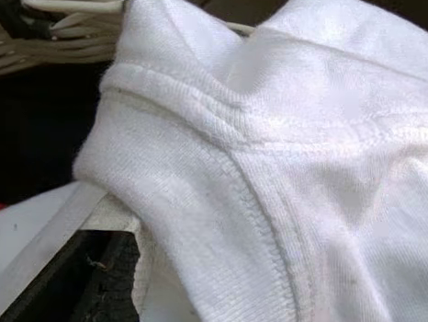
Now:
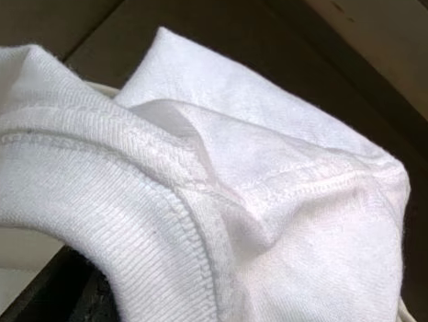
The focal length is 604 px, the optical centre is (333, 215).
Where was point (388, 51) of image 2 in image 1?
out of view
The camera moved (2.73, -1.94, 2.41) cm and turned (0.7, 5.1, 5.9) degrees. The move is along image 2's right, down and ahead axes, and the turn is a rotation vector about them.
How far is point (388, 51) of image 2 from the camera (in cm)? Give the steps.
Match in image 1: out of view, so can't triangulate
Estimated depth ≈ 46.0 cm
